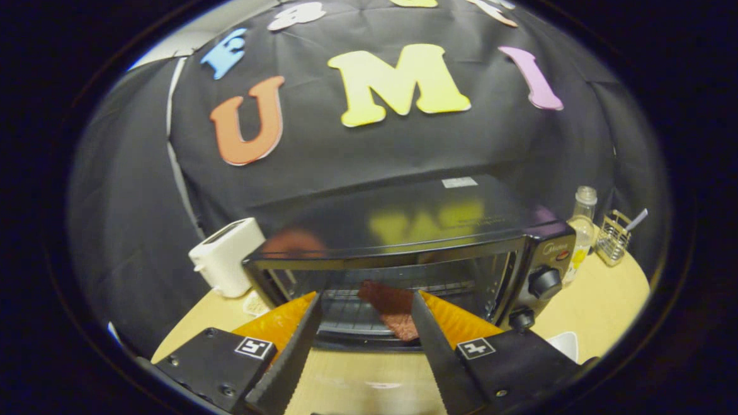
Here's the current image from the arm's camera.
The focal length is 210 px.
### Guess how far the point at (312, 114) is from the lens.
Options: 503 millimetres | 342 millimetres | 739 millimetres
503 millimetres

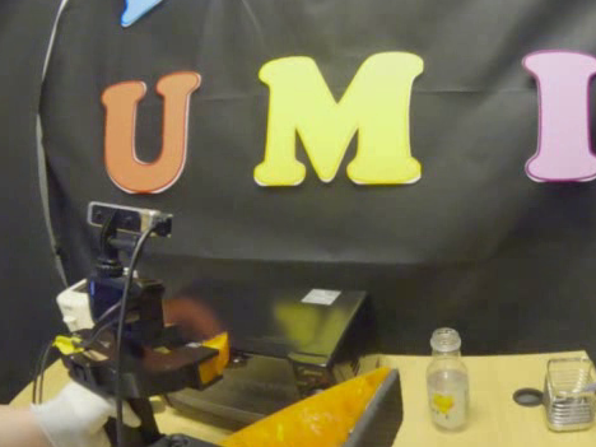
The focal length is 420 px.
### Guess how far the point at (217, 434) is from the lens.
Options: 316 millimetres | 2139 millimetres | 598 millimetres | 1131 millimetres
598 millimetres

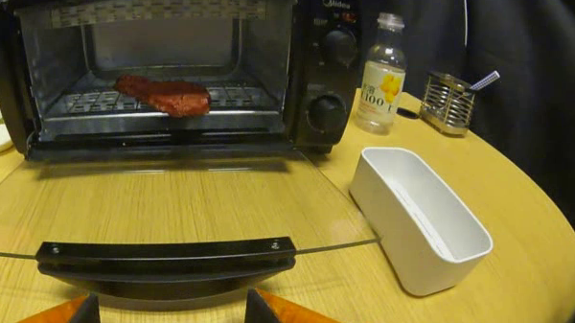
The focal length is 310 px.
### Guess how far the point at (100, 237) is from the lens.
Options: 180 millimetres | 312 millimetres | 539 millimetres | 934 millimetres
180 millimetres

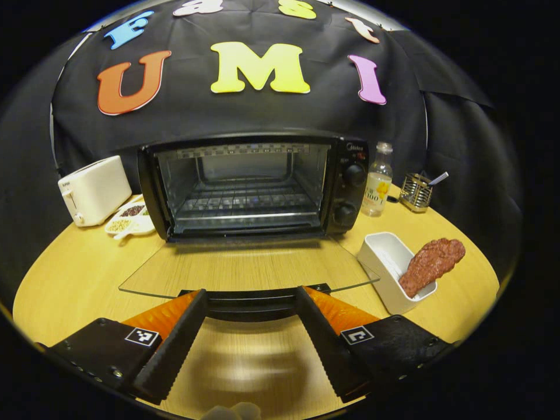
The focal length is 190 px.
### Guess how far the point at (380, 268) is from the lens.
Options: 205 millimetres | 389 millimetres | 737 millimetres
205 millimetres

